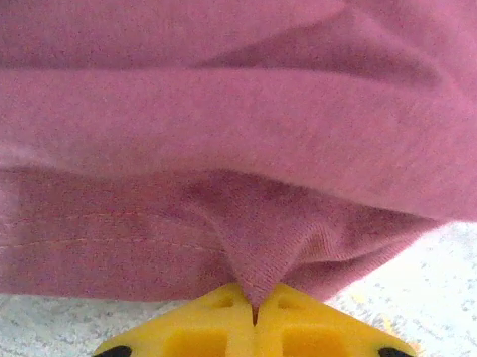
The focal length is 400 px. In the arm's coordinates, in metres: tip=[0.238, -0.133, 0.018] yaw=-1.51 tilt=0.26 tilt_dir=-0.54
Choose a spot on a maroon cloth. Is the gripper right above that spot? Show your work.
Maroon cloth: at (259, 259)
Going straight down, the gripper lands at: (250, 292)
Error right in the picture: about 0.000 m
Error up in the picture: about 0.014 m
Picture right, in the arm's axes = (cos(yaw), sin(yaw)) = (cos(-1.51), sin(-1.51)) = (0.061, -0.998)
Picture up, in the arm's axes = (-sin(yaw), cos(yaw)) = (0.998, 0.061)
Move = error right * picture right + error up * picture up = 0.000 * (0.061, -0.998) + 0.014 * (0.998, 0.061) = (0.014, 0.001) m
New position = tip + move = (0.238, -0.133) + (0.014, 0.001) = (0.252, -0.132) m
Distance to move = sqrt(0.014^2 + 0.001^2) = 0.014 m
Lined up (within 0.02 m)? 0.014 < 0.02, so yes
